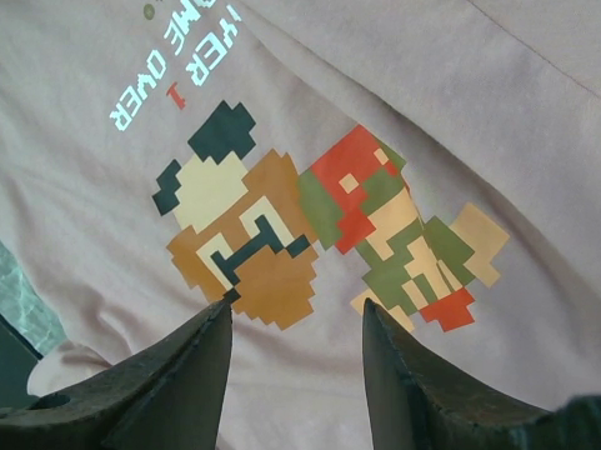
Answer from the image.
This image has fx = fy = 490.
Query: Gripper fingertips to the t-shirt near (552, 105), straight line: at most 5 cm?
Result: No.
Query: Where the t-shirt near (552, 105) currently is, that's where the white lettering near (199, 76) should go; what's the move in the camera's left/right, up/down and forward/back directions? [cm]
Result: 14.7 to the right / 3.4 down / 6.5 back
